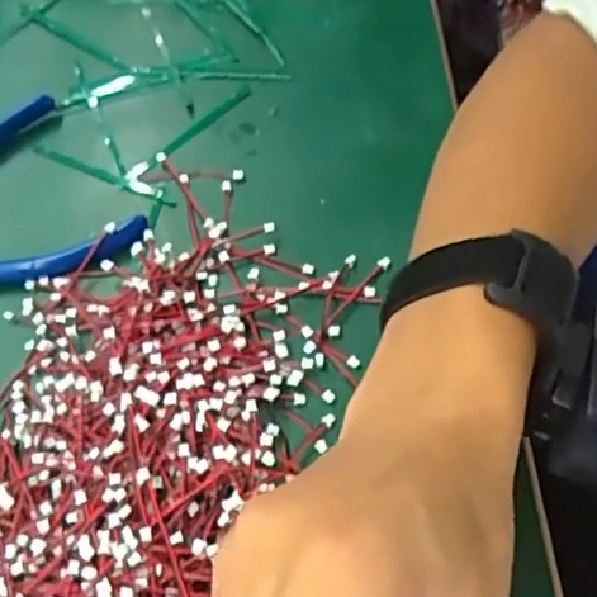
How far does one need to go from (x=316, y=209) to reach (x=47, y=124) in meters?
0.153

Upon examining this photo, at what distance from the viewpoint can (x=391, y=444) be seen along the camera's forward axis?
0.203 metres

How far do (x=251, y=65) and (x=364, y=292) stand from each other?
154mm

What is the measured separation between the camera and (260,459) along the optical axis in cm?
28.8

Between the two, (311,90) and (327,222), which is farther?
(311,90)

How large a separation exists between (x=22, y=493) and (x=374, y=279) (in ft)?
0.572

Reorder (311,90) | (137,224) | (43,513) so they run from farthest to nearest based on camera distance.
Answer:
(311,90) > (137,224) > (43,513)

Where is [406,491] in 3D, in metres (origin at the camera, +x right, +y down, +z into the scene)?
(0.026, 0.047, 0.180)

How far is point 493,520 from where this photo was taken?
0.196 m

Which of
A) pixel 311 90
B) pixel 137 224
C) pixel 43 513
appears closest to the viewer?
pixel 43 513

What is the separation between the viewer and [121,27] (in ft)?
1.483

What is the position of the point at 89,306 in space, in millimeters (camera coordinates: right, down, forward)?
(-95, 4, 336)

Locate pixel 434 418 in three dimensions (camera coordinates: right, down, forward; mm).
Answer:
(38, 35, 211)

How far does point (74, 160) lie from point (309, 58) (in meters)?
0.136

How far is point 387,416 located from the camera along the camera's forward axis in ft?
0.715

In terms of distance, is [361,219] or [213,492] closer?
[213,492]

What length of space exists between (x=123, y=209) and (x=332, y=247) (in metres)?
0.107

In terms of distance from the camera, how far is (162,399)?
0.299 meters

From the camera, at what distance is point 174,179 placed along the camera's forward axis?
0.375 meters

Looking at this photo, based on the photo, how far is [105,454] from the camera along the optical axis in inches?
11.44

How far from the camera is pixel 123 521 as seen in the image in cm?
27.7

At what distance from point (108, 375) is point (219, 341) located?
0.049m
